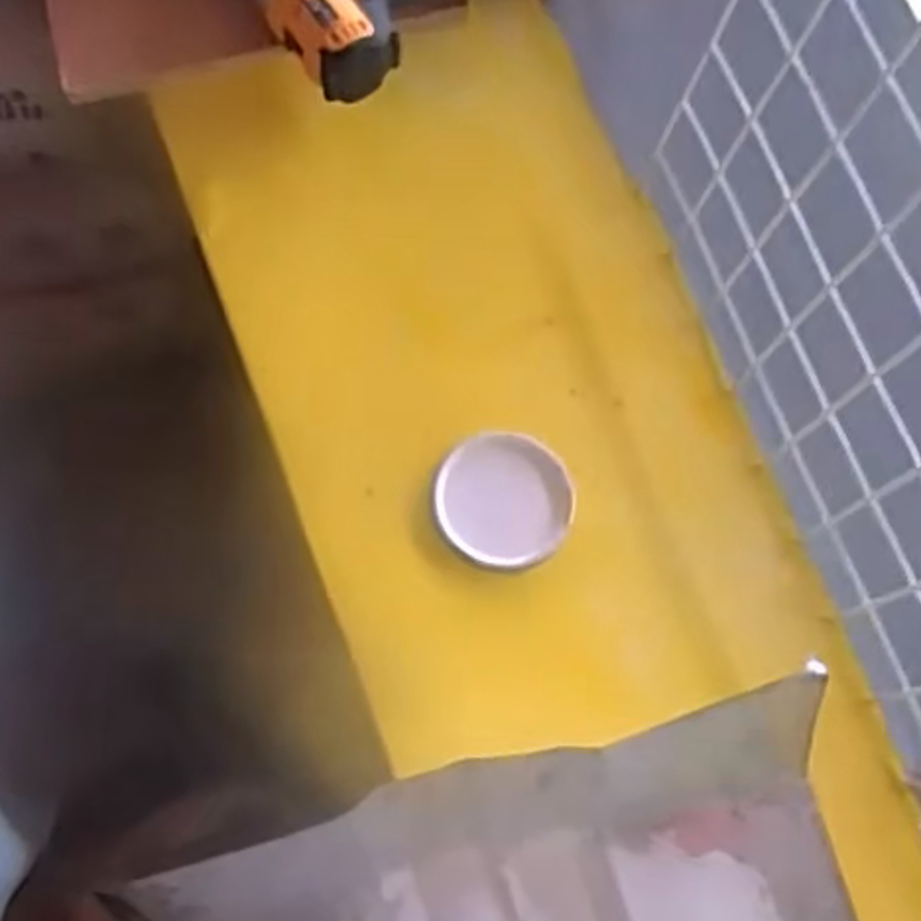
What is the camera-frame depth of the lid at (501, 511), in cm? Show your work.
Edges: (429, 502), (574, 502)
Real size across the view ≈ 9.7 cm
Size in pixels = 574 − 429 = 145 px
Focal length ≈ 1120 px
Depth = focal length × real size / size in pixels = 1120 × 9.7 / 145 = 74.9 cm
